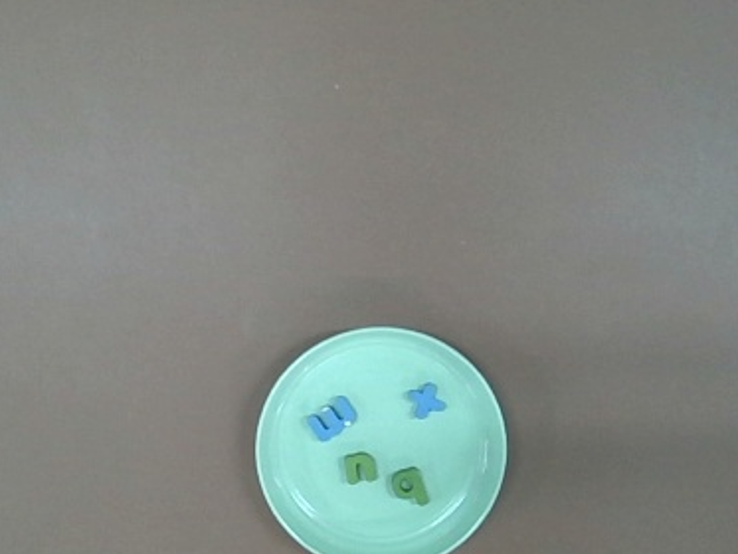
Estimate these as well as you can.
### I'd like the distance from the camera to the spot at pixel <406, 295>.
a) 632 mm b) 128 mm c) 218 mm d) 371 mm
a

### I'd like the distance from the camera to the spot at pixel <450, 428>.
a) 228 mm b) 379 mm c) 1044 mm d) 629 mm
d

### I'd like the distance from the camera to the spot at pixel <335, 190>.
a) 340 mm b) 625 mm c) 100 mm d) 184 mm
b

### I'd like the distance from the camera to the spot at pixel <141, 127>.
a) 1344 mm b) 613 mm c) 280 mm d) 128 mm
b

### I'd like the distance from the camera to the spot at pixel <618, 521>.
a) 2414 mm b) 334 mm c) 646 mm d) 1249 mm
c

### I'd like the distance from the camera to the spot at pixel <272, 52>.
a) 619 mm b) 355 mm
a

